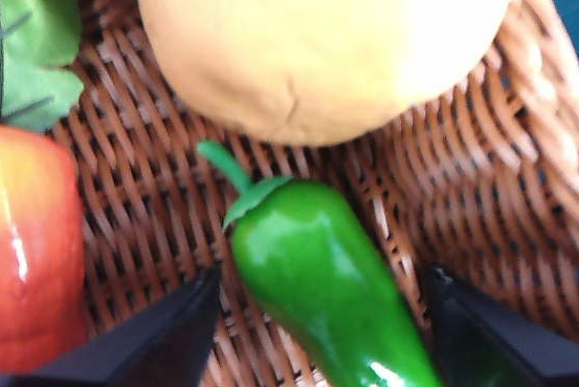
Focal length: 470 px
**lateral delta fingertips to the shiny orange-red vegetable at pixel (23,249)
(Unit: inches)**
left by 2.6

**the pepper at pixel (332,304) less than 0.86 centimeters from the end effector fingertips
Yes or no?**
no

